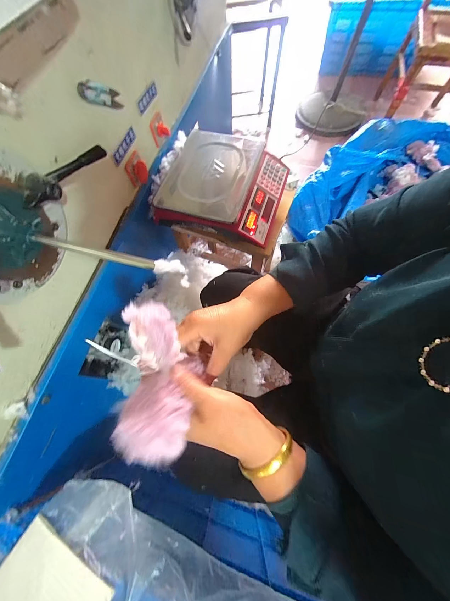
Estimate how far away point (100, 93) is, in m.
0.41
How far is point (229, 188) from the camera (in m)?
0.60
